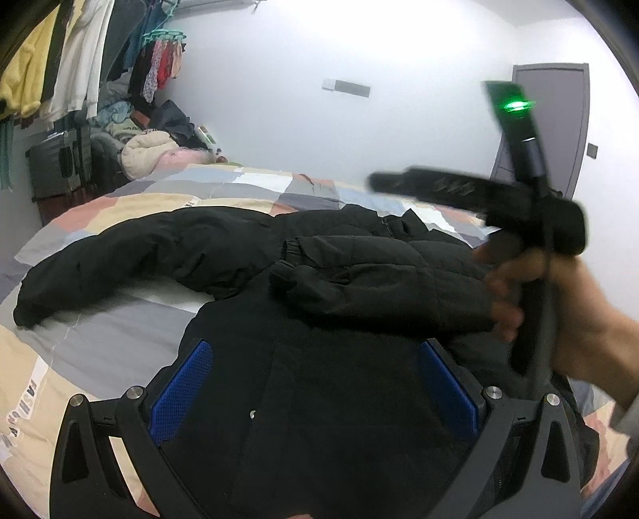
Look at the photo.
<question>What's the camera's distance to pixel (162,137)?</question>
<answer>The camera depth at pixel (162,137) is 129.7 centimeters.</answer>
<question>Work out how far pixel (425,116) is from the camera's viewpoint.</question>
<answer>The camera depth at pixel (425,116) is 149.0 centimeters.</answer>
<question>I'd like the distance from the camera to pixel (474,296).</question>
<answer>Pixel (474,296) has a depth from the camera of 27.9 centimeters.</answer>
